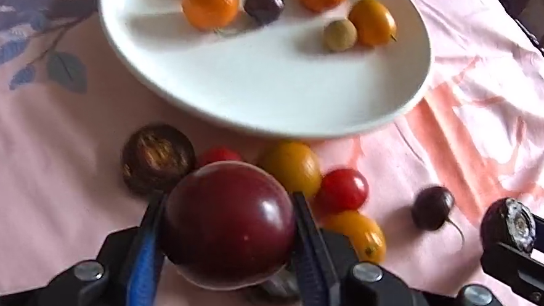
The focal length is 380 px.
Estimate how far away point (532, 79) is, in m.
0.307
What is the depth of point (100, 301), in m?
0.068
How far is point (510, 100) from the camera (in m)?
0.280
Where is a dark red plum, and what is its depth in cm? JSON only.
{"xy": [228, 223], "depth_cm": 9.2}
